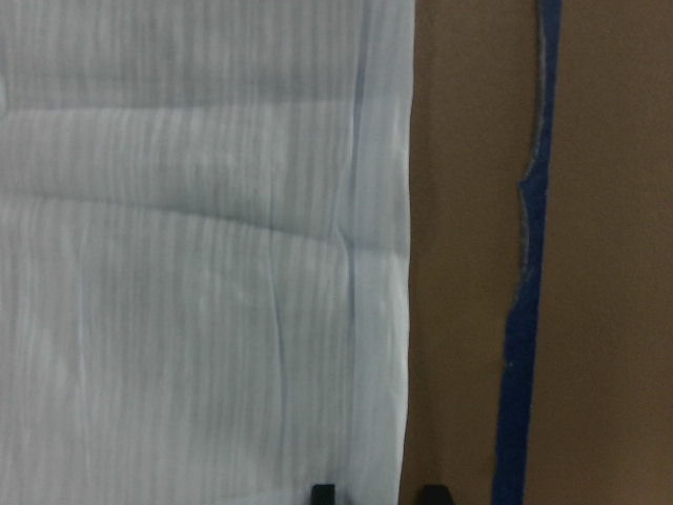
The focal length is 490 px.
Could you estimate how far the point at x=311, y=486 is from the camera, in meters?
0.153
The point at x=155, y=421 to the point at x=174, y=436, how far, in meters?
0.008
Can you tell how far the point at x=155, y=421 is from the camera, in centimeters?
15.3
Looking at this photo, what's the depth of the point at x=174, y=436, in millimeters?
153
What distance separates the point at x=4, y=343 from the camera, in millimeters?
153
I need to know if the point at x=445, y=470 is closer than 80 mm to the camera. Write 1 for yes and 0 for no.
0
